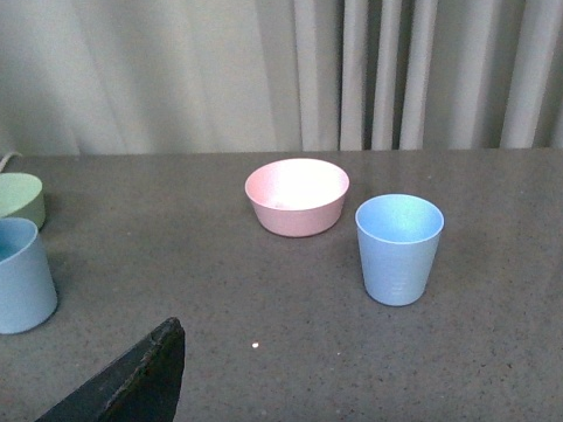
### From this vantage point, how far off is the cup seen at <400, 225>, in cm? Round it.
45 centimeters

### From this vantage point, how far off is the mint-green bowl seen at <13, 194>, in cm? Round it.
57 centimeters

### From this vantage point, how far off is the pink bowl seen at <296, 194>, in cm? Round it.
59 centimeters

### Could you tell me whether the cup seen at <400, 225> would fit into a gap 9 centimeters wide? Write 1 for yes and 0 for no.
1

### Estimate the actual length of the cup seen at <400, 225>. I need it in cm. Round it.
10 centimeters

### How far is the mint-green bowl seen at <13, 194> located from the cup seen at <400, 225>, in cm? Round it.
48 centimeters

